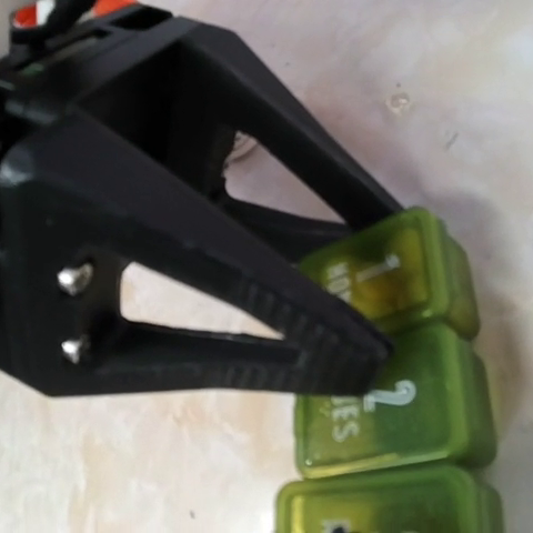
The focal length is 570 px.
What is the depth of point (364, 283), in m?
0.129
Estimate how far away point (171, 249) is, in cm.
9.7
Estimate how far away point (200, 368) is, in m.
0.119
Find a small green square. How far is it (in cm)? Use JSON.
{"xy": [425, 413], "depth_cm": 10.4}
